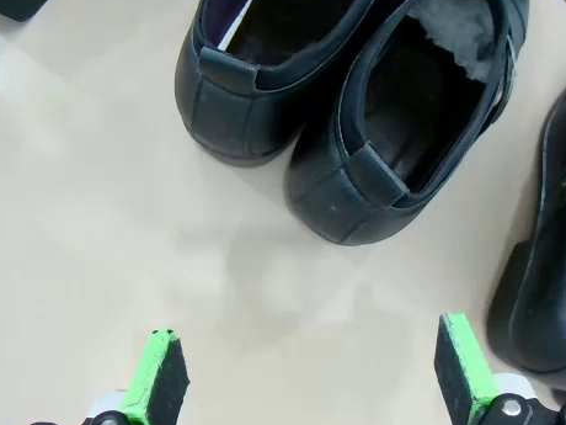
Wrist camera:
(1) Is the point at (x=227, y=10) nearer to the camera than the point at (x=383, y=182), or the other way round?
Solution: point at (x=383, y=182)
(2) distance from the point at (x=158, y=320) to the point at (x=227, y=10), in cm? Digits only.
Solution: 16.6
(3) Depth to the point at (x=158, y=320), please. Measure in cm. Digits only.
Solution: 23.8
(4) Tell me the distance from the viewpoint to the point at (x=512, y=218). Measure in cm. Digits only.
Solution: 26.6
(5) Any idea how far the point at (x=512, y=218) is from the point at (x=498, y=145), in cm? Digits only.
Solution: 4.9
